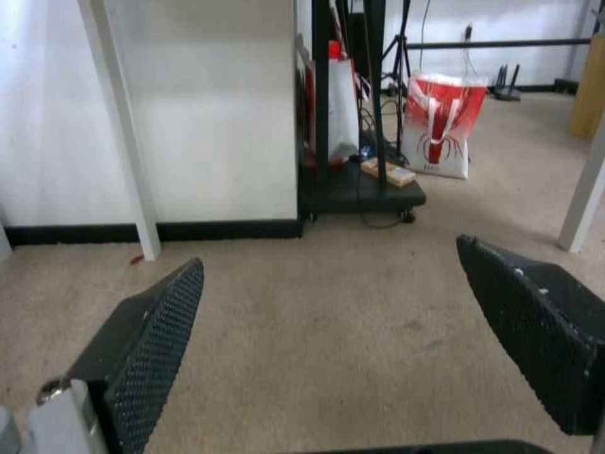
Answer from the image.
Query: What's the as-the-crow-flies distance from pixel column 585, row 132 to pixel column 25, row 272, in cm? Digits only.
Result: 248.3
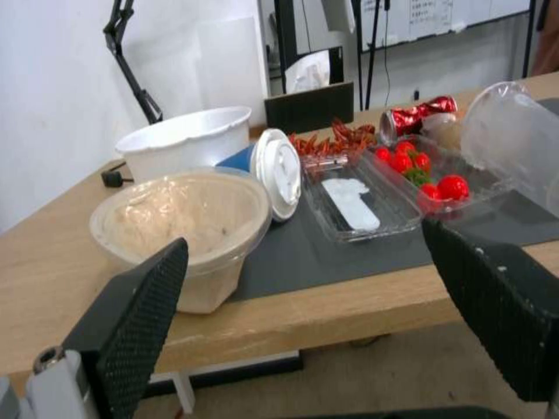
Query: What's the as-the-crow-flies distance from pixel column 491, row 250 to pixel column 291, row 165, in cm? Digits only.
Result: 27.0
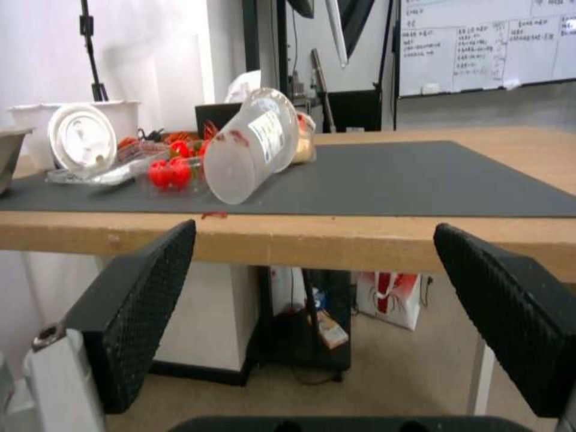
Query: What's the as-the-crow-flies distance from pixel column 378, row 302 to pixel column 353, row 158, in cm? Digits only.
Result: 101.0
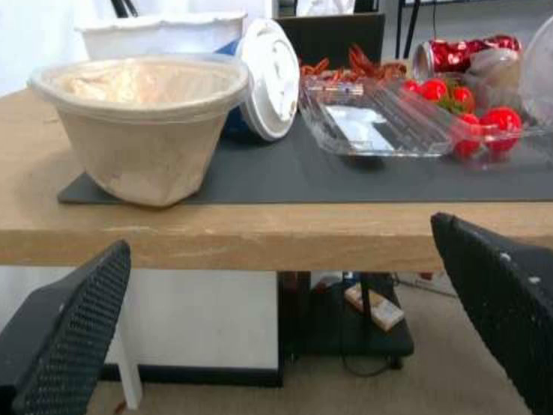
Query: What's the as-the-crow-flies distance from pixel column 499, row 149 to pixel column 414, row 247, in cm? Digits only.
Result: 11.5
